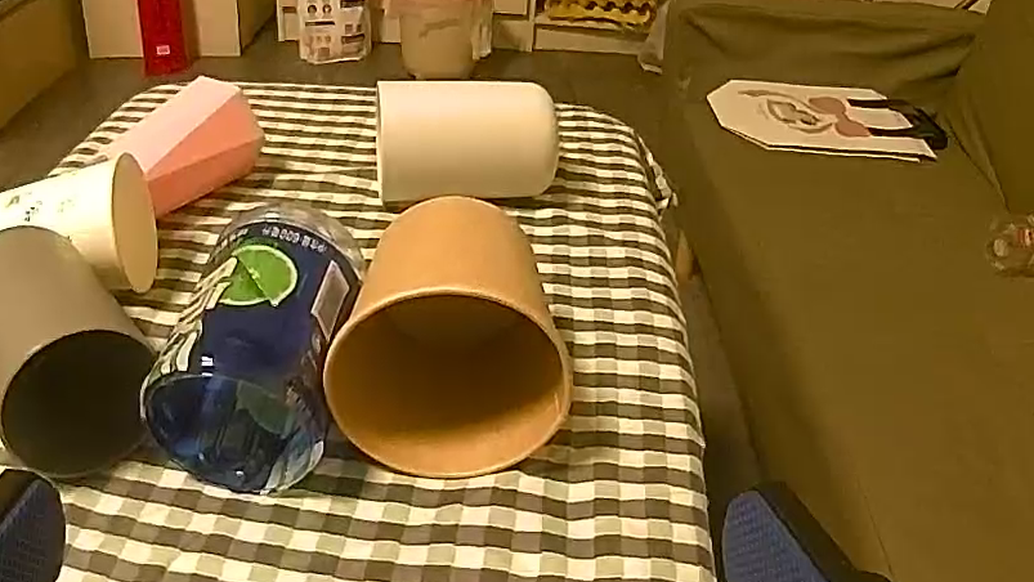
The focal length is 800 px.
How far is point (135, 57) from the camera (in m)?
2.11
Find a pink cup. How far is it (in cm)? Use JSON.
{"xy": [206, 147], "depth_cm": 45.0}
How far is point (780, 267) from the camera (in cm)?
78.8
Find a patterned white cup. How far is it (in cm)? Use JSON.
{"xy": [76, 216], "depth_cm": 35.2}
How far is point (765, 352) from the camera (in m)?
0.76
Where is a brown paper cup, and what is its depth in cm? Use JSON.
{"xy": [450, 339], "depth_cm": 35.3}
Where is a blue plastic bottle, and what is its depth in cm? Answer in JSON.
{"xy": [258, 363], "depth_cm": 26.8}
